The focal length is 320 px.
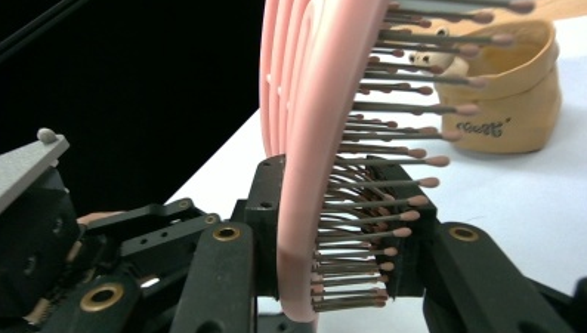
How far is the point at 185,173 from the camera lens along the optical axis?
1245mm

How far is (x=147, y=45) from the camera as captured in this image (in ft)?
3.557

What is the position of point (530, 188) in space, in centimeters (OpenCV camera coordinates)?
(16.4, 1.5, 21.9)

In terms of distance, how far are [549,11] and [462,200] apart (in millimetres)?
280

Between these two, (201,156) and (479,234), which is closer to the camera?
(479,234)

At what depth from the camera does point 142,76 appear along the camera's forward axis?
108.8 centimetres

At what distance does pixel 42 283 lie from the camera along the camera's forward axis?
0.139 meters

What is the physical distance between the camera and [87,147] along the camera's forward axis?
3.356ft

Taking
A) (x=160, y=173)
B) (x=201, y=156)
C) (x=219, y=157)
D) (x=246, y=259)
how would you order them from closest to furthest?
1. (x=246, y=259)
2. (x=219, y=157)
3. (x=160, y=173)
4. (x=201, y=156)

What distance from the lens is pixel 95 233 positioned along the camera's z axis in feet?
0.549

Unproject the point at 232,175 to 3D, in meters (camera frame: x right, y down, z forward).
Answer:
(-0.089, 0.013, 0.476)

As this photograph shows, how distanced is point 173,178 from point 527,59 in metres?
1.171

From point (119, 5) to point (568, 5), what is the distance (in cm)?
114.3

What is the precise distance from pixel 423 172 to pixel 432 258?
0.223 m

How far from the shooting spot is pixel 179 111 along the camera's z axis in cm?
119.1

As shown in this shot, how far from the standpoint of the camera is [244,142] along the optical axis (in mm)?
531

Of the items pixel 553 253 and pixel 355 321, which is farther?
pixel 355 321

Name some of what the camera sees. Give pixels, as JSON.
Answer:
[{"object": "bristles", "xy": [410, 162]}]
